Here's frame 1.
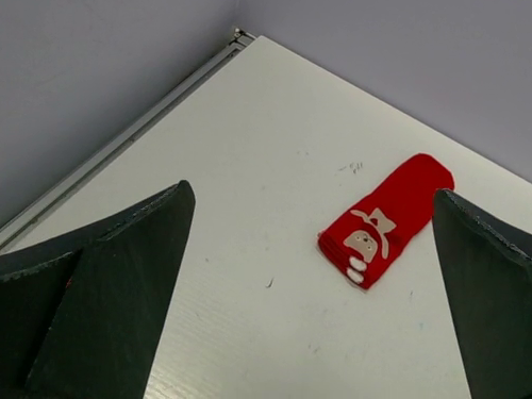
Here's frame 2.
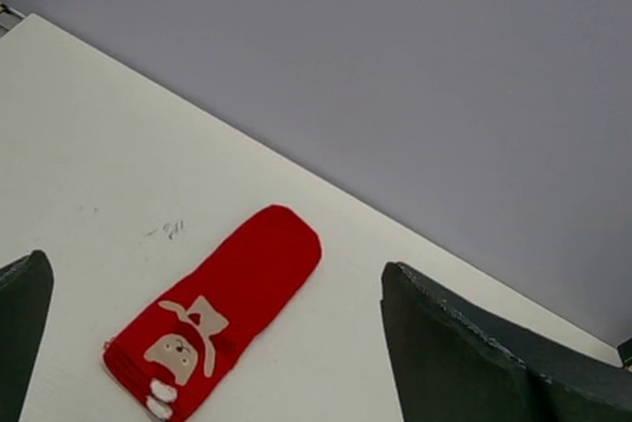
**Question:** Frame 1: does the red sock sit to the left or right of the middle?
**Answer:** right

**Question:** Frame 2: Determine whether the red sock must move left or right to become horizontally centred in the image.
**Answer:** right

